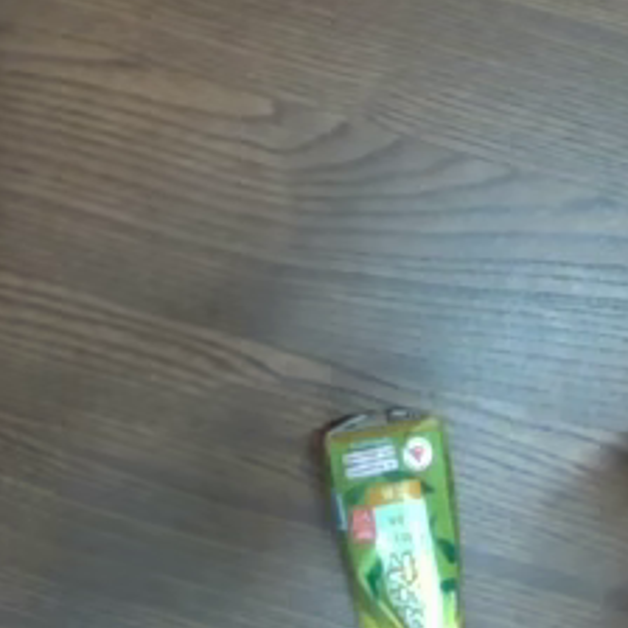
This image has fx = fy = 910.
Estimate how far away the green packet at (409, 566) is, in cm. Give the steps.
Actual size ~ 4.8 cm
Endpoints: (351, 576), (457, 559)
Apparent size = sqrt((457 - 351)**2 + (576 - 559)**2) = 107 px
Distance = focal length * actual size / apparent size = 910 * 4.8 / 107 = 40.8 cm
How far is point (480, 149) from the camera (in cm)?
48.3
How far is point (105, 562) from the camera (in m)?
0.437
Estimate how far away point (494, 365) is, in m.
0.466
